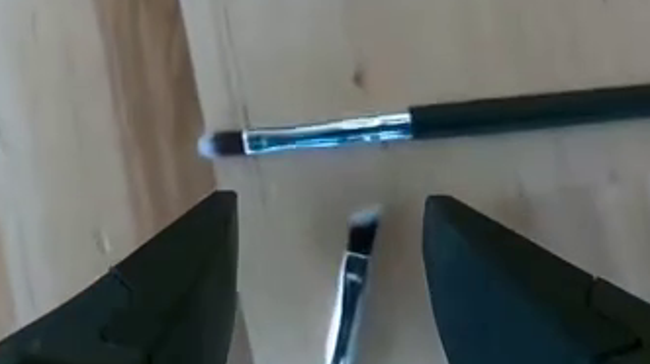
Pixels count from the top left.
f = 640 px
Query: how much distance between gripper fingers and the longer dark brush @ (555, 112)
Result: approximately 42 mm
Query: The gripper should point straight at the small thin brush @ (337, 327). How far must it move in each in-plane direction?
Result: left: 1 mm and down: 19 mm
